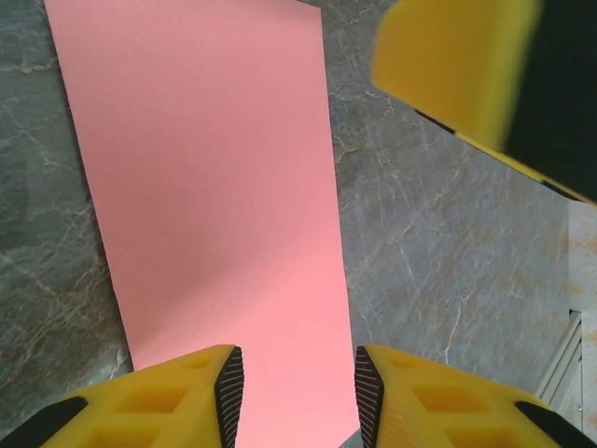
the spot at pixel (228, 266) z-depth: 4.9 in
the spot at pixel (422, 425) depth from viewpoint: 2.2 in
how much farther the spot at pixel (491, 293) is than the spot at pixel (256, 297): 6.1 in
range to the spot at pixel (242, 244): 5.0 in
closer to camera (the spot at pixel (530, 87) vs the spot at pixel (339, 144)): The spot at pixel (530, 87)
